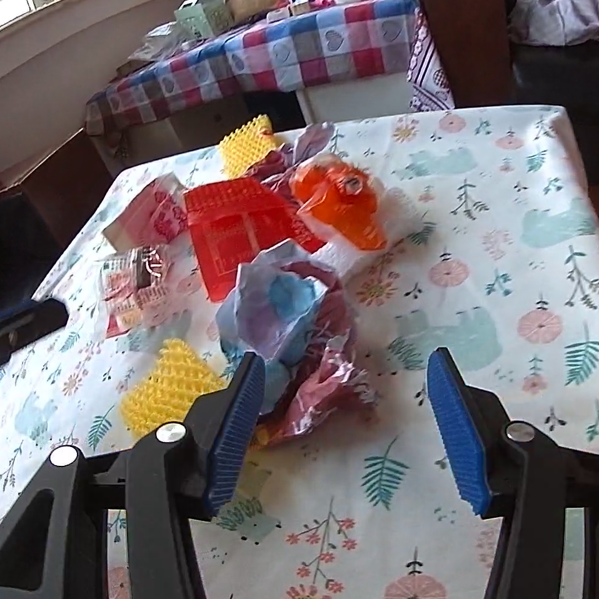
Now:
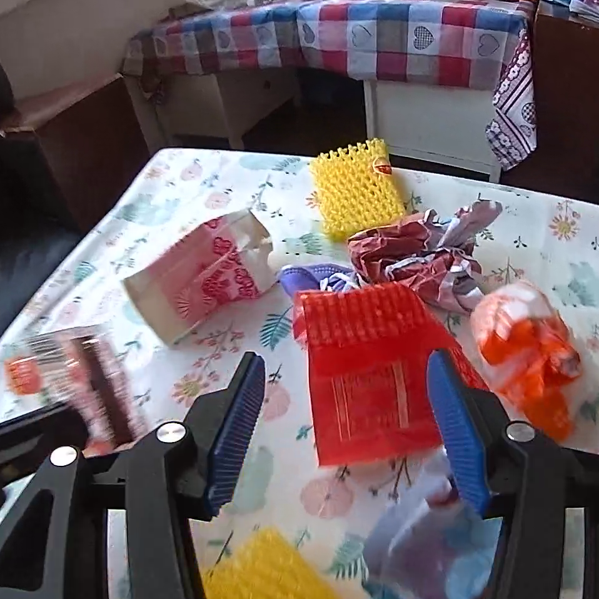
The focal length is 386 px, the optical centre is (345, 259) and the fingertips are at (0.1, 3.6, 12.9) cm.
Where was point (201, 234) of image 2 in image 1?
[147, 191]
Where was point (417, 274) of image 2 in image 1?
[277, 182]
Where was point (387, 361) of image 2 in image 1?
[237, 214]
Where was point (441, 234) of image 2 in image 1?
[293, 154]
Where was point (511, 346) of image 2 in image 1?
[308, 185]
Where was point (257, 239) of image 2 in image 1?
[180, 188]
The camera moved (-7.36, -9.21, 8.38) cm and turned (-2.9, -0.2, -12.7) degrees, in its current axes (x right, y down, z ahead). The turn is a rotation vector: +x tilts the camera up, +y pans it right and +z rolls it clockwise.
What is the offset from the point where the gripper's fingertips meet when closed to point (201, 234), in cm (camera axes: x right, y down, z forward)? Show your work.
Same point in image 1: (147, 191)
Lens distortion: too large to triangulate
Estimated depth ≈ 21.0 cm
Right of the camera ≈ -8.3 cm
Down from the camera ≈ -1.4 cm
Offset = (right, down, depth) - fingertips = (-8.3, -1.4, 21.0) - (0.1, 3.6, 12.9) = (-8.4, -5.0, 8.1) cm
Is that point where the fingertips would close? no
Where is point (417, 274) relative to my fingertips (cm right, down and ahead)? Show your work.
Same point in image 1: (277, 182)
Lens distortion: small
With the camera's turn undone = (277, 182) rotated by (2.9, 0.2, 12.7) degrees = (299, 149)
Disparity in y = 149 - 274 = -125 px
Pixels from centre = 149 - 259 = -110 px
Depth = (focal length · move down - pixels from centre · move ahead) / disparity = (386 · (-9.21) - (-110) · 8.38) / (-125) = (-3555.06 - (-921.8)) / (-125) = -2633.26 / (-125) = 21.1 cm
Right of the camera = (x - centre x) · depth / focal length = (417 - 345) · 21.1 / 386 = 3.9 cm
Down from the camera = (y - centre y) · depth / focal length = (274 - 259) · 21.1 / 386 = 0.8 cm
Offset = (right, down, depth) - fingertips = (3.9, 0.8, 21.1) - (0.1, 3.6, 12.9) = (3.8, -2.8, 8.2) cm
Is that point where the fingertips would close? no
